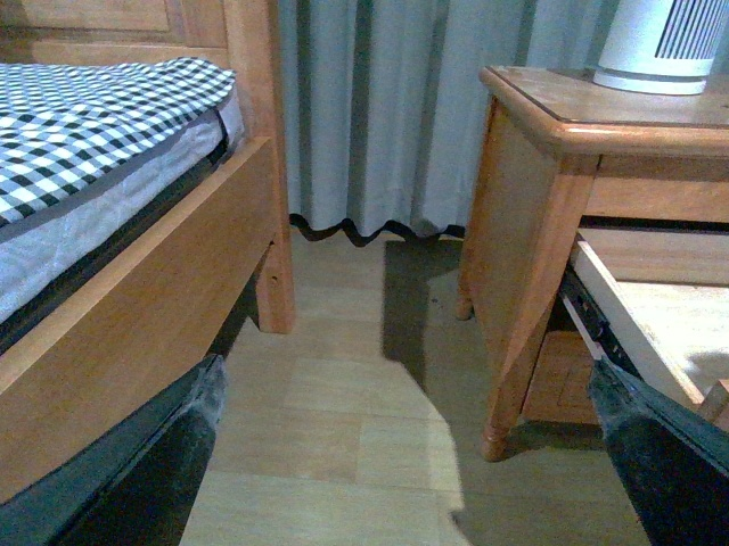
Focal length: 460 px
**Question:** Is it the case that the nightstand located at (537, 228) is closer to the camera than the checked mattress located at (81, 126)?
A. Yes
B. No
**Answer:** B

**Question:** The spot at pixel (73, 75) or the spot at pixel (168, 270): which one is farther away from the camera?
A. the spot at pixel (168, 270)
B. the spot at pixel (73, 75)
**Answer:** B

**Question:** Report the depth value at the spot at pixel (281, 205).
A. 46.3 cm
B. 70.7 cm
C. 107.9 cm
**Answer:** B

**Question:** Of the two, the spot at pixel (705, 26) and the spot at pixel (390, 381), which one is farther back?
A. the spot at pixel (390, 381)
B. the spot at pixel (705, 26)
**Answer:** A

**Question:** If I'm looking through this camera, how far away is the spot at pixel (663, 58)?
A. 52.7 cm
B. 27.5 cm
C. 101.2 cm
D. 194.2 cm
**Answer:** A

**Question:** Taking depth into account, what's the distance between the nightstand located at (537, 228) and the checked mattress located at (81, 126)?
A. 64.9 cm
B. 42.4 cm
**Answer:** B

